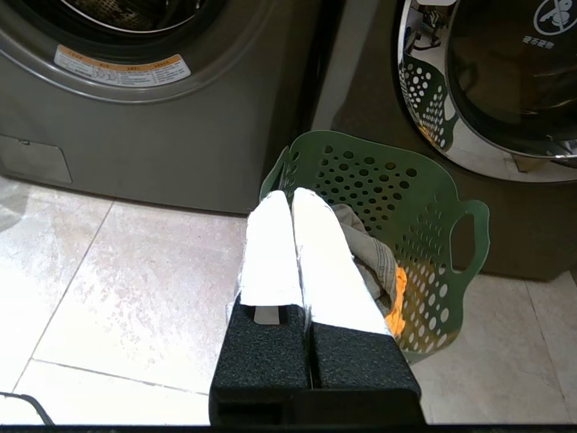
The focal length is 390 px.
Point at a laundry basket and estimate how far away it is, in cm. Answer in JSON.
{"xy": [449, 199], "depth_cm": 64.5}
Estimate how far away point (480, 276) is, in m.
0.918
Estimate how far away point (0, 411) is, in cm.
62.2
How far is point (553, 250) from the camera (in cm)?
82.2
